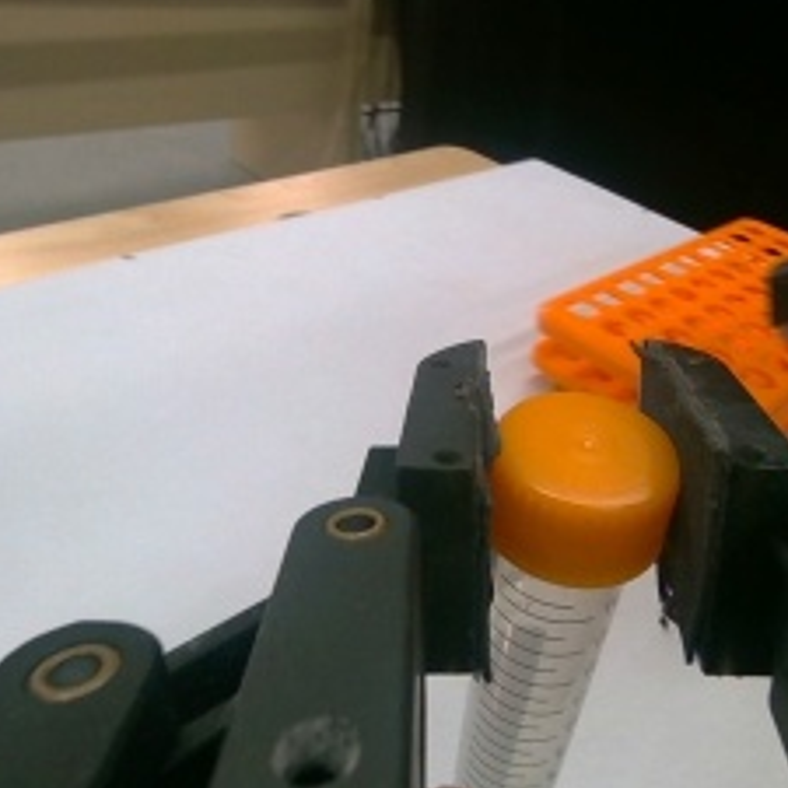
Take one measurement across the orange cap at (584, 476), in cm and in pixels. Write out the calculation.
True span: about 2.6 cm
Edges: (563, 584), (601, 395)
Span in pixels = sqrt((601 - 563)^2 + (584 - 395)^2) = 193 px
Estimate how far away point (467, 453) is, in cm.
8.1
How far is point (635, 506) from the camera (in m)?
0.088
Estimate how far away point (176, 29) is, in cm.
155.6
